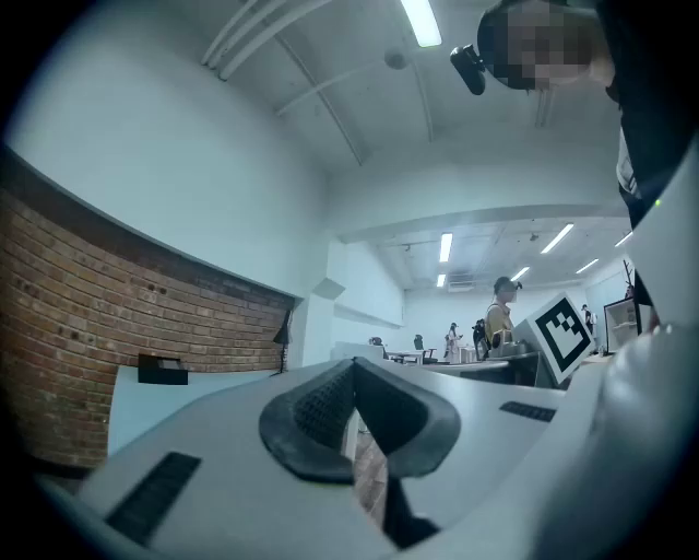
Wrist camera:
Could you work out the distance between point 327,167 and point 359,168? In m, please.
0.45 meters.
Could you estimate how far point 469,339 is from the camera? In m, please.
4.55 meters.
am i right that point 197,278 is further from camera than point 359,168
Yes or no?
No.
How far is point 370,353 away from point 197,278? In m, please.
1.71 meters.
